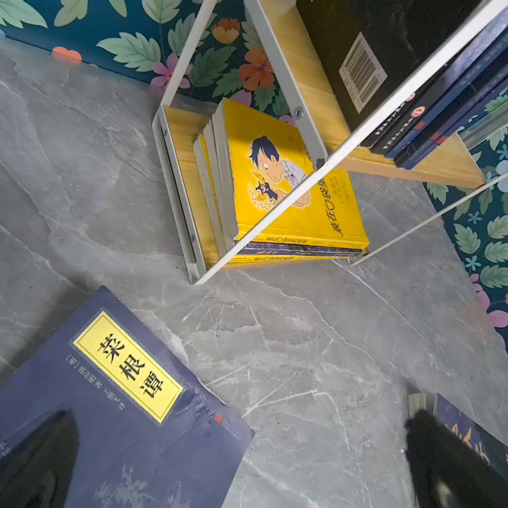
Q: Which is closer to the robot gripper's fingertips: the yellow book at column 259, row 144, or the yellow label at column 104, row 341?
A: yellow label
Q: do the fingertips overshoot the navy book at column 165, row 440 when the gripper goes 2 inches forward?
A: no
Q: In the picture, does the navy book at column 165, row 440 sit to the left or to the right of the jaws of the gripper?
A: left
